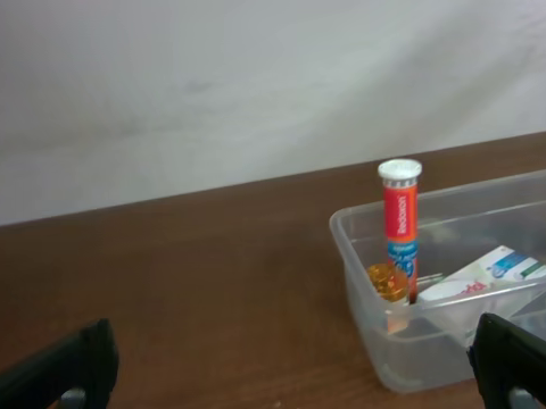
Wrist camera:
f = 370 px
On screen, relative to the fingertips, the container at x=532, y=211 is higher.
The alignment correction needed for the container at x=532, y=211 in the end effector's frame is 238 mm to the right and 97 mm down.
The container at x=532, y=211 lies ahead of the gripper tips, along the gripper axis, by 260 mm.
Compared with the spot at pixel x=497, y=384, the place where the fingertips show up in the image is higher.
